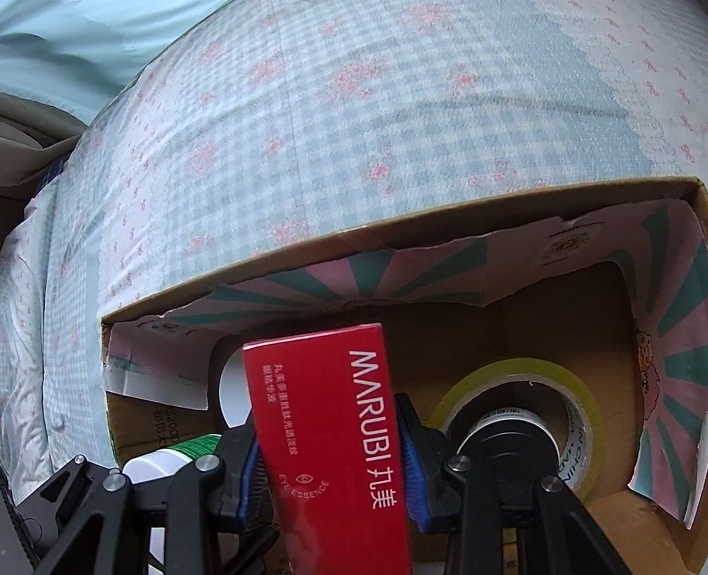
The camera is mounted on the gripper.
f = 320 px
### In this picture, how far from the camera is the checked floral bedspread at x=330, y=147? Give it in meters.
Approx. 0.224 m.

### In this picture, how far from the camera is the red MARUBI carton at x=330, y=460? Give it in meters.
Approx. 0.080 m.

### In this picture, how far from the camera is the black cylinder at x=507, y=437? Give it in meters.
Approx. 0.118 m.

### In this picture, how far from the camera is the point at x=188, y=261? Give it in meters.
Approx. 0.264 m.

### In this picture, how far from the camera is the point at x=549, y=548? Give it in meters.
Approx. 0.042 m.

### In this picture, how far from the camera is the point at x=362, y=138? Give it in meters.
Approx. 0.215 m.

